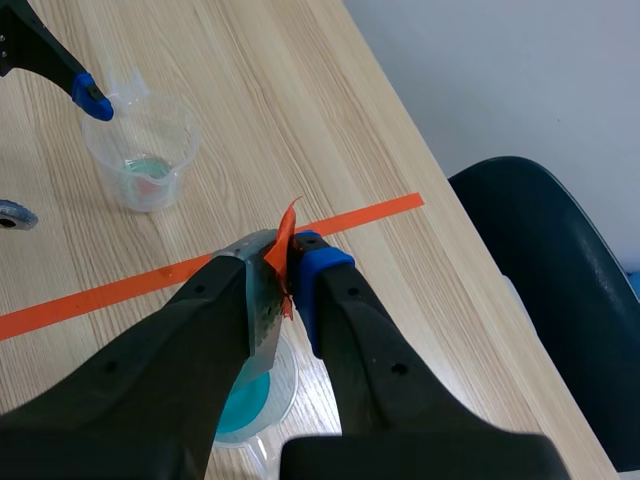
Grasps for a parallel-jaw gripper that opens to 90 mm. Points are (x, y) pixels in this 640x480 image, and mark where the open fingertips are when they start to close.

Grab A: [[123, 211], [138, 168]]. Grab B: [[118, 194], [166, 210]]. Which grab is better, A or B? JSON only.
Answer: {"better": "A", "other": "finger_hits_object"}

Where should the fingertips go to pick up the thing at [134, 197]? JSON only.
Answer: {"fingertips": [[130, 211], [139, 171]]}

